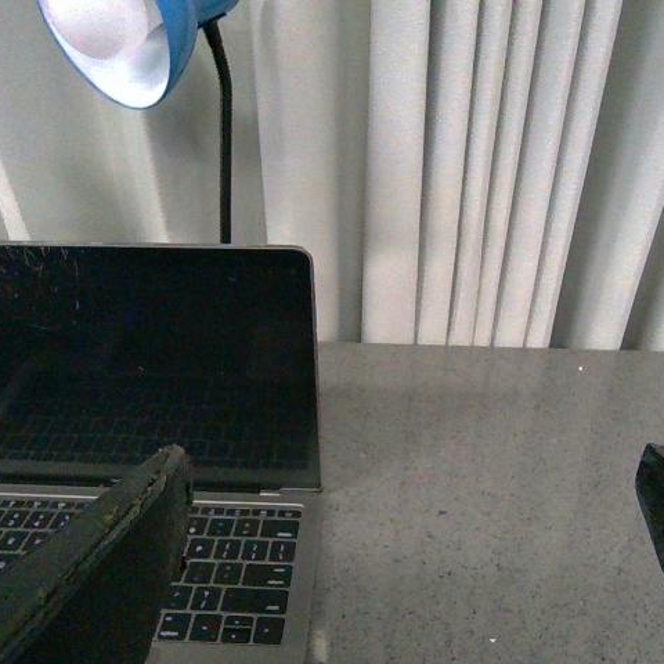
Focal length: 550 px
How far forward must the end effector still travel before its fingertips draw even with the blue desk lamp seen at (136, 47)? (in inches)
It's 12.6 in.
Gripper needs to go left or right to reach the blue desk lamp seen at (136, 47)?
Confirmed: left.
